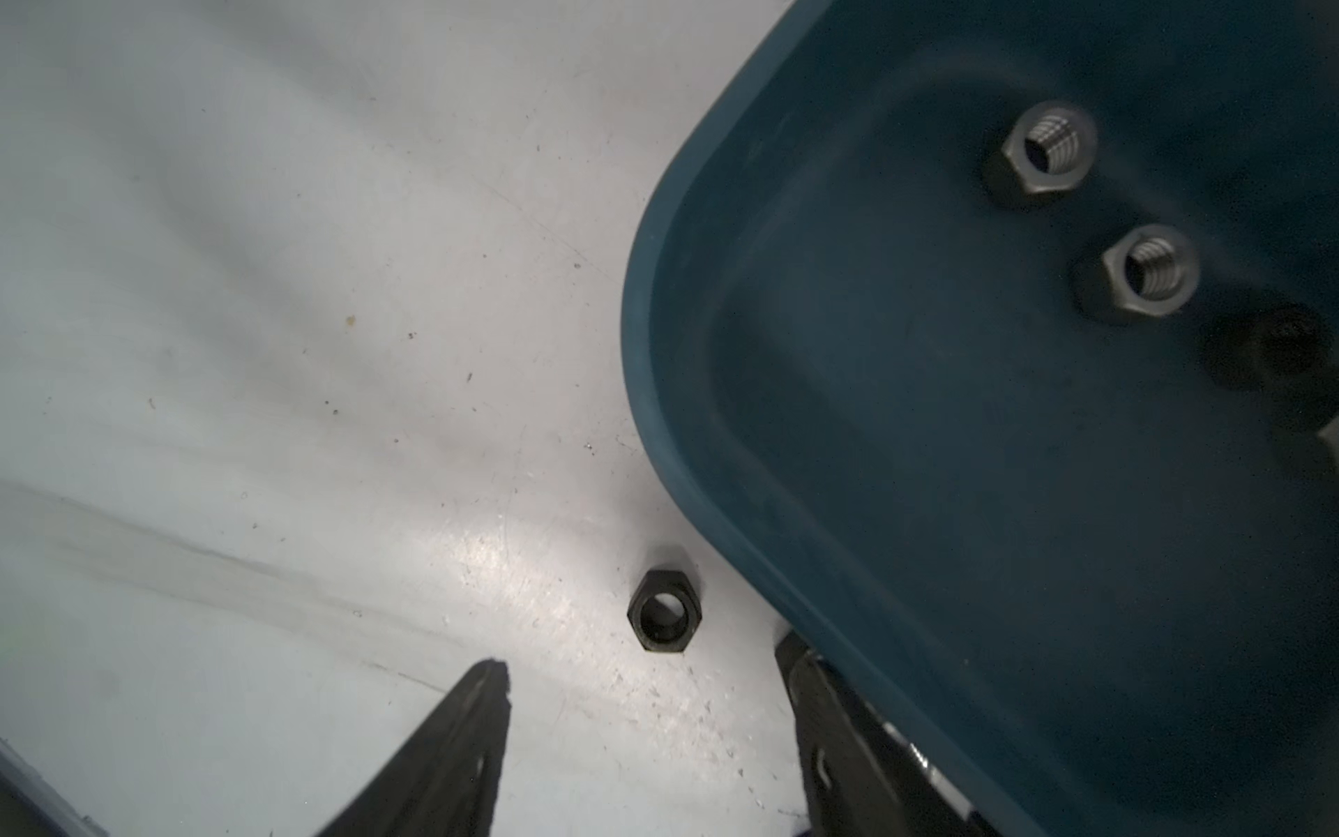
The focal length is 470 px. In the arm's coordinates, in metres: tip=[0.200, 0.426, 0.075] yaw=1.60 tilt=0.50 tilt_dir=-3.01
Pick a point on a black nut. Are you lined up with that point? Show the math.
Black nut: pixel (667, 608)
Going straight down, the gripper lands at: (664, 601)
Error right in the image ≈ 0.001 m
Error up in the image ≈ -0.005 m
Image right, in the arm's axes = (cos(yaw), sin(yaw)) = (cos(1.60), sin(1.60)) = (-0.029, 1.000)
Image up, in the arm's axes = (-sin(yaw), cos(yaw)) = (-1.000, -0.029)
Move = error right × image right + error up × image up = 0.001 × (-0.029, 1.000) + (-0.005) × (-1.000, -0.029) = (0.005, 0.001) m
Goal = tip + move = (0.200, 0.426) + (0.005, 0.001) = (0.205, 0.427) m
Distance to move = √(0.005² + 0.001²) = 0.005 m
Lined up (within 0.02 m)? 0.005 < 0.02, so yes
